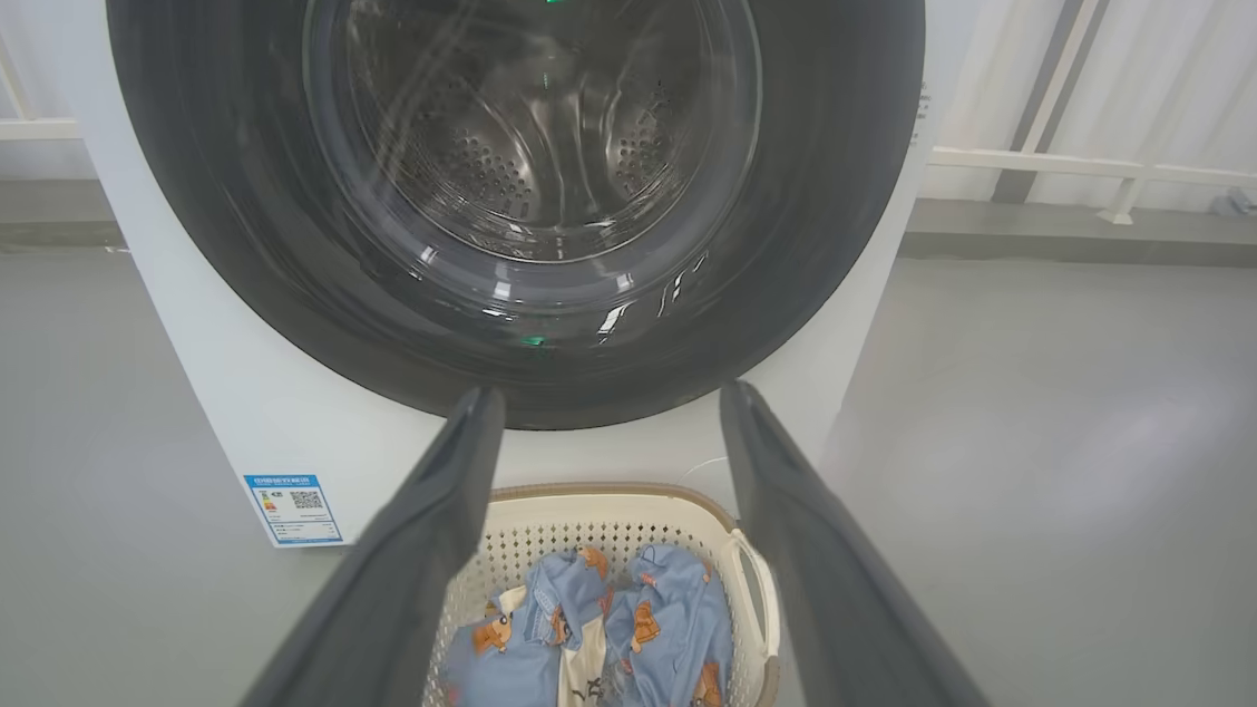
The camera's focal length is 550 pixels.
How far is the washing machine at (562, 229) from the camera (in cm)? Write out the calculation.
Real span ≈ 58.1 cm
Opposite edges: (123, 229), (902, 229)
Apparent span = 902 − 123 = 779 px
Distance from the camera = focal length × real span / apparent span = 550 × 58.1 / 779 = 41.0 cm
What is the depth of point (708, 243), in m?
0.434
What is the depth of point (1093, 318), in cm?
111.7
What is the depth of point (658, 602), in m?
0.481
